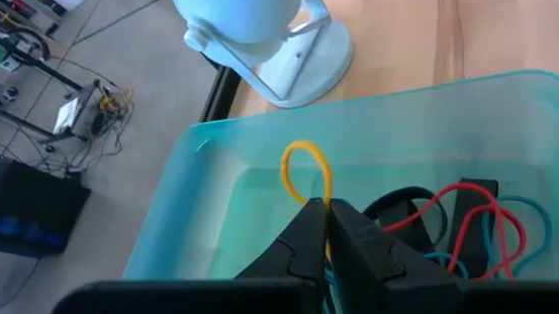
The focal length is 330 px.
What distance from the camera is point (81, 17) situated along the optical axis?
185.36 inches

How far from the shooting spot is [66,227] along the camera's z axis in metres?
2.23

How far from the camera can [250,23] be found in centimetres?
23.4

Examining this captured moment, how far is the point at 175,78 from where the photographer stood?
2414 mm

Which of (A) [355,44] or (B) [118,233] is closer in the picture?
(A) [355,44]

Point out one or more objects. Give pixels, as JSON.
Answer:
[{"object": "yellow rubber band", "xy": [304, 168]}]

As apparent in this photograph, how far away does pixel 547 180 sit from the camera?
16.9 centimetres

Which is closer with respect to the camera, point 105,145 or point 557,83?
point 557,83

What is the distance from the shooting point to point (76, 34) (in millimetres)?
4405

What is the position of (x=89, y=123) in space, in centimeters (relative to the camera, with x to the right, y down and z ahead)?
(-160.3, -28.2, 283.6)

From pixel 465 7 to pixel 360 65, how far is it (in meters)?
0.09

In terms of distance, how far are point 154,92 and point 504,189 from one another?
2.60m

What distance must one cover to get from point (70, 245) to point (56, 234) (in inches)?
4.76

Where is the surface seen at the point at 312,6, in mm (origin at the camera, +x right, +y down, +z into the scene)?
(33, -149, 321)

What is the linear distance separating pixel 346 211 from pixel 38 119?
162.56 inches

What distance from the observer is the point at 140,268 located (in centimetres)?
24.3

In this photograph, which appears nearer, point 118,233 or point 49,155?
point 118,233

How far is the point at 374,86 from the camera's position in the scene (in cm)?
26.9
